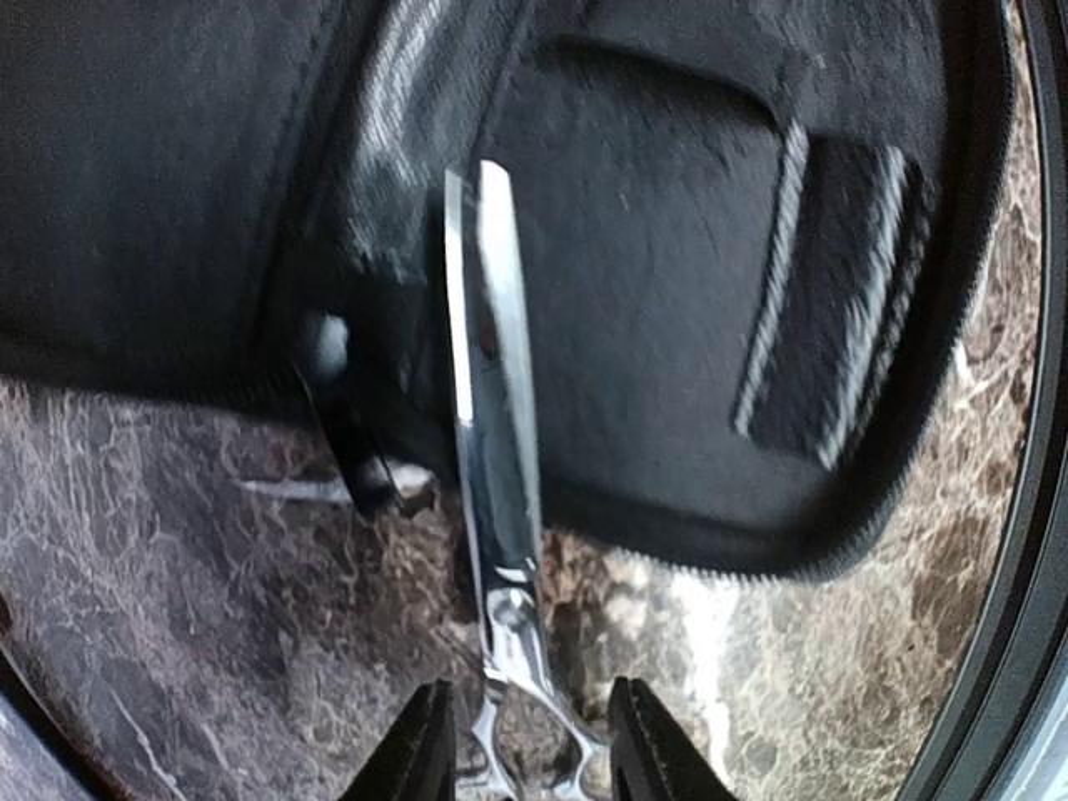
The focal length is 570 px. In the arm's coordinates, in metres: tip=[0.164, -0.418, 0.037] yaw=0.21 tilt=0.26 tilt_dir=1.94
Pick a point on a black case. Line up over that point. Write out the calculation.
Black case: at (758, 182)
Spot straight below the gripper: (536, 647)
Gap right in the image ≈ 0.041 m
Gap up in the image ≈ 0.091 m
Image right, in the arm's axes = (cos(yaw), sin(yaw)) = (cos(0.21), sin(0.21)) = (0.978, 0.208)
Image up, in the arm's axes = (-sin(yaw), cos(yaw)) = (-0.208, 0.978)
Move = gap right × image right + gap up × image up = 0.041 × (0.978, 0.208) + 0.091 × (-0.208, 0.978) = (0.021, 0.098) m
Target = tip + move = (0.164, -0.418) + (0.021, 0.098) = (0.185, -0.320) m
Length of the move = √(0.021² + 0.098²) = 0.100 m
Lined up before moving (within 0.02 m)? 0.100 ≥ 0.02, so no
